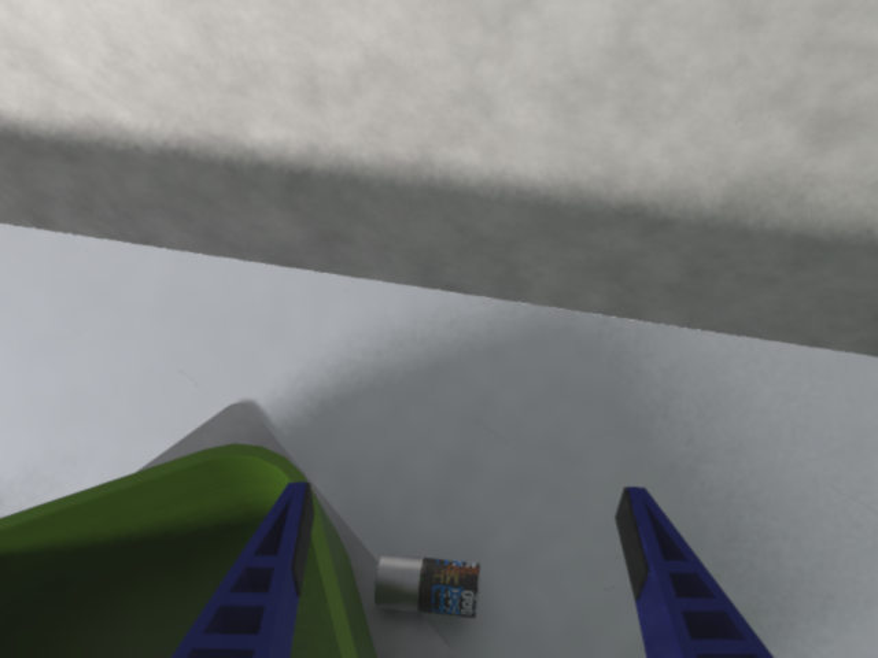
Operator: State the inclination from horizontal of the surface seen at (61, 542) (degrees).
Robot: approx. 90 deg
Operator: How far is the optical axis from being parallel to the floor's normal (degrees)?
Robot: approx. 34 deg
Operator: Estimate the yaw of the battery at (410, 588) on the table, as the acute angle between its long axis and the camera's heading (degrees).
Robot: approx. 79 deg
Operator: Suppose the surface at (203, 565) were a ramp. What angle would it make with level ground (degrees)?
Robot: approx. 0 deg
